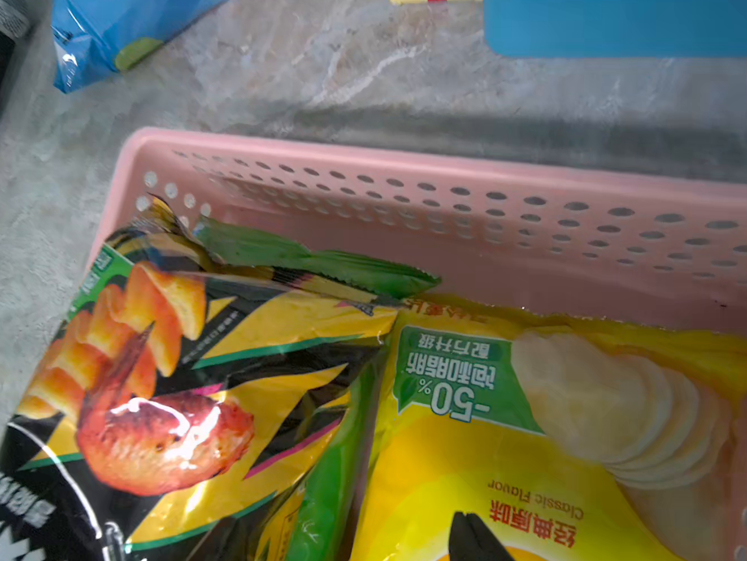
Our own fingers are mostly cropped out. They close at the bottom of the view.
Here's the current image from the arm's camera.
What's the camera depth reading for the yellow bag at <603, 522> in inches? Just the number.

4.9

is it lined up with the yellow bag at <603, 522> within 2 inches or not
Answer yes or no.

no

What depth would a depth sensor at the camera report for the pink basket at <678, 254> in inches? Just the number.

6.1

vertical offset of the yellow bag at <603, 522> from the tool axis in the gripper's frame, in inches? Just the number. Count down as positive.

0.9

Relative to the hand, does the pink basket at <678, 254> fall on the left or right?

right

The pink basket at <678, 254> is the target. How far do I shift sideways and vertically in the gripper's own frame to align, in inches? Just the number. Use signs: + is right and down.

[5.3, -1.6]

